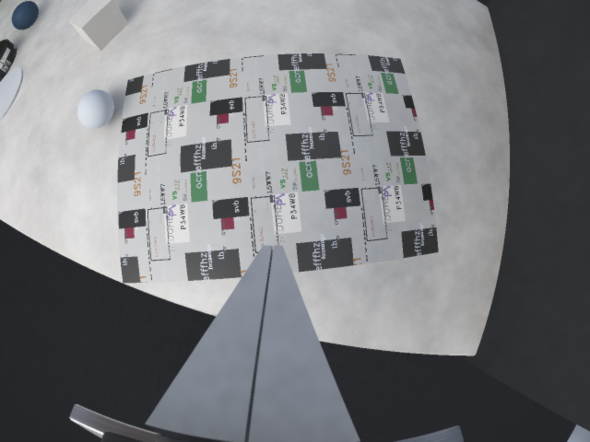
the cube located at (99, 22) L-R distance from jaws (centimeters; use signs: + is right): -21.2
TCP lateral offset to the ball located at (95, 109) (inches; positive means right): -6.8
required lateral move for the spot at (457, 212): right
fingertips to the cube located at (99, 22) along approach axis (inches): 6.5
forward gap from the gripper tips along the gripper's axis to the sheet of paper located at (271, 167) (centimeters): 10.5
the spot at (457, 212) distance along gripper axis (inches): 3.7
